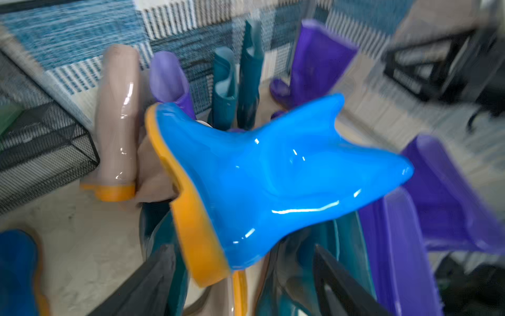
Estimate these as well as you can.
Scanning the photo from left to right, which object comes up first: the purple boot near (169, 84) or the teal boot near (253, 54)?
the purple boot

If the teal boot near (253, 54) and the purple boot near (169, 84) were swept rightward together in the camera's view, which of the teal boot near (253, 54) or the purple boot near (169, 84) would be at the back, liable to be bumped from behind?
the purple boot

